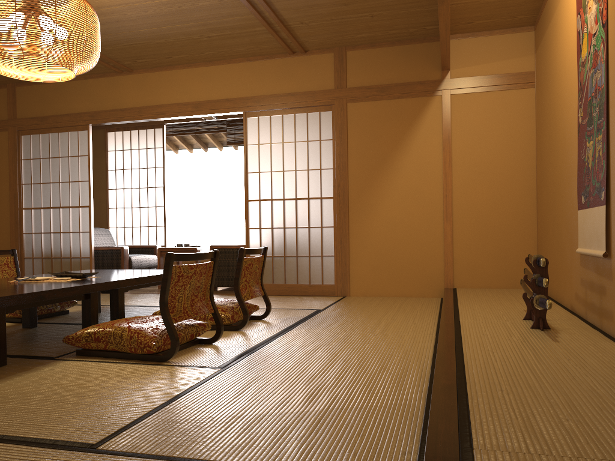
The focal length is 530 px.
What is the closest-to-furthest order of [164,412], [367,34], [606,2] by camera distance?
[164,412] < [606,2] < [367,34]

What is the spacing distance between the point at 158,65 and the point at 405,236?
3241mm

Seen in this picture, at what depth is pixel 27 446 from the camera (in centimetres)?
159

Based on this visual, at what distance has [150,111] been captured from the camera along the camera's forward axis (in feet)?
19.3

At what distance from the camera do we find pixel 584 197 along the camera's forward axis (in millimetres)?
3095

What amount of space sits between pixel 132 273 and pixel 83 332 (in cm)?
124

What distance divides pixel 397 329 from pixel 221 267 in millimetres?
3087

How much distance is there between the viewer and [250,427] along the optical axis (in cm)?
172

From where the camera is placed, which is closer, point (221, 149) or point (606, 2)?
point (606, 2)

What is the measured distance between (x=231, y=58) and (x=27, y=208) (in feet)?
10.1

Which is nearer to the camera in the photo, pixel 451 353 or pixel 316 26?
pixel 451 353

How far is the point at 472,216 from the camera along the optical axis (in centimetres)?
503

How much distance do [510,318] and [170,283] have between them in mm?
2027

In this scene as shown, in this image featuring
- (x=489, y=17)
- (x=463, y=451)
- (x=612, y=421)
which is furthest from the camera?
(x=489, y=17)

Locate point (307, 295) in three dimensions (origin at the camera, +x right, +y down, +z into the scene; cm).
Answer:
(0, 56, 549)

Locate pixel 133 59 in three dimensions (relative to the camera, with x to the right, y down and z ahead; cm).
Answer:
(-183, -191, 560)

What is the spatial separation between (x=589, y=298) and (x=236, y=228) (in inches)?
453

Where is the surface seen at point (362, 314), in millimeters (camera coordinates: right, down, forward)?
(423, 567, 4095)

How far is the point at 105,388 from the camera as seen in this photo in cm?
221

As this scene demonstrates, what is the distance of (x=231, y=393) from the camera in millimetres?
2094

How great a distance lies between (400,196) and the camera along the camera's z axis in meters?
5.20

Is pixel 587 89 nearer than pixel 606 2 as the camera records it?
No

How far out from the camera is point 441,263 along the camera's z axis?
16.8 ft
